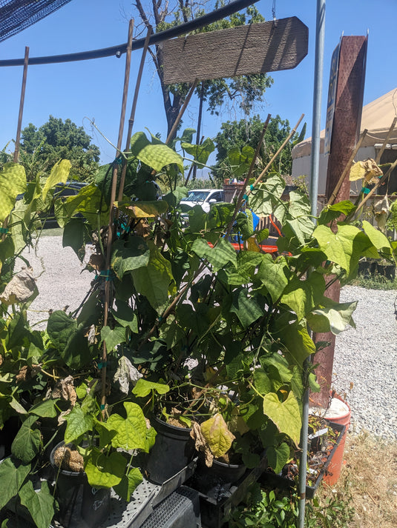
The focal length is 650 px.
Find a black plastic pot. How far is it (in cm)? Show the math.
Location: (169, 452)
Edge pixels: (158, 483), (177, 427)
Span in pixels = sqrt((177 - 158)**2 + (483 - 427)**2) = 59 px
Real span ~ 20.2 cm
Distance = focal length * real span / span in pixels = 650 * 20.2 / 59 = 222.5 cm
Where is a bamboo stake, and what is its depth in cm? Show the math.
Location: (110, 224)
Edge pixels: (104, 417), (130, 20)
Span in pixels = sqrt((130 - 104)**2 + (417 - 20)**2) = 398 px
Real span ~ 122.7 cm
Distance = focal length * real span / span in pixels = 650 * 122.7 / 398 = 200.4 cm
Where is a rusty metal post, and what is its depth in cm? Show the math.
Location: (335, 172)
Edge pixels: (323, 406), (352, 36)
Span in pixels = sqrt((352 - 323)**2 + (406 - 36)**2) = 371 px
Real span ~ 156.4 cm
Distance = focal length * real span / span in pixels = 650 * 156.4 / 371 = 274.0 cm
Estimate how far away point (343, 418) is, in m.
2.832
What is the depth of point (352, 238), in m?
1.966
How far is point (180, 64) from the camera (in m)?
2.250
